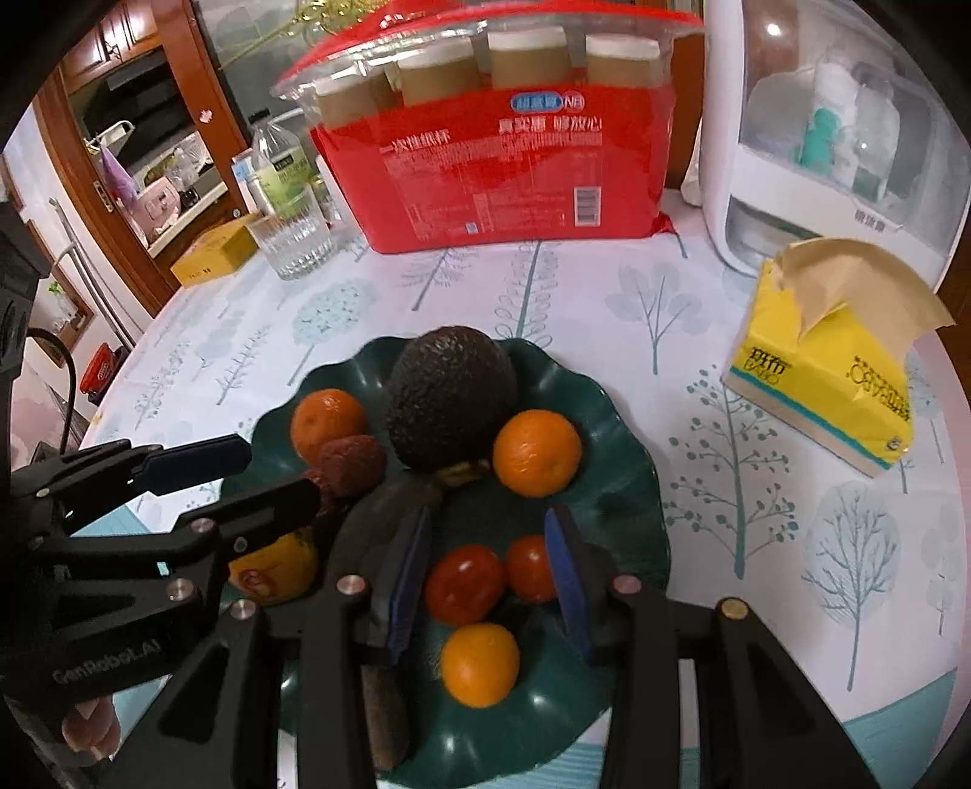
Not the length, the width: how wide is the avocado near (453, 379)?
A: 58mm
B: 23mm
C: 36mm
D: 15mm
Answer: A
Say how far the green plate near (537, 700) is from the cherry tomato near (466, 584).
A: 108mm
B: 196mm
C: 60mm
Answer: C
